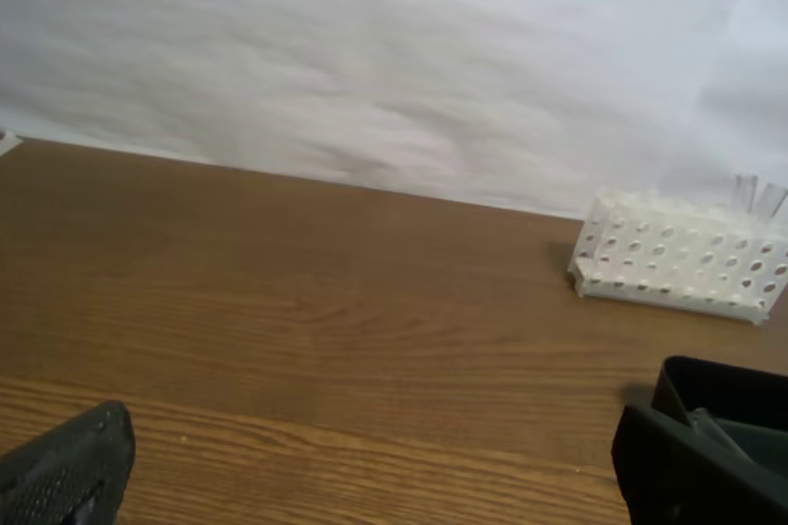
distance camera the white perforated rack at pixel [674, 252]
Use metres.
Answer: 0.447 metres.
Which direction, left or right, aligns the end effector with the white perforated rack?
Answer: Right.
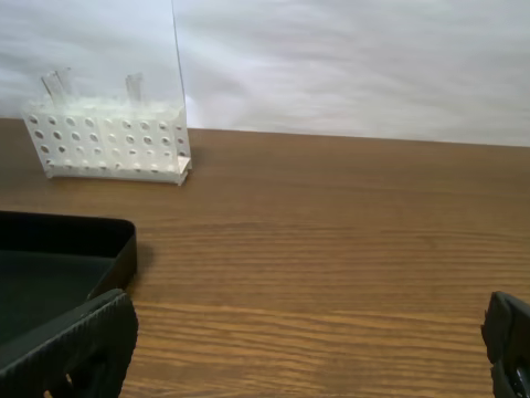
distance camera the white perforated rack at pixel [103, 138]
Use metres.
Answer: 0.447 metres.
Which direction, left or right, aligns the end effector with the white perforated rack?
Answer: Left.
